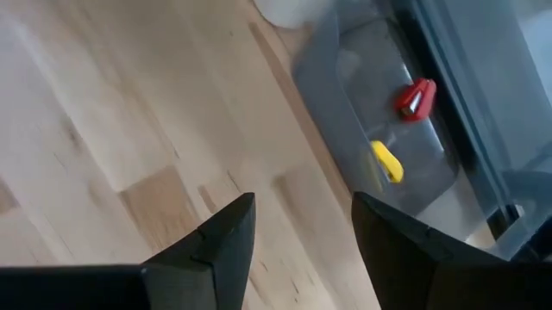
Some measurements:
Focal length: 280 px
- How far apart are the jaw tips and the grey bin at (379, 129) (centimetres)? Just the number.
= 16.0
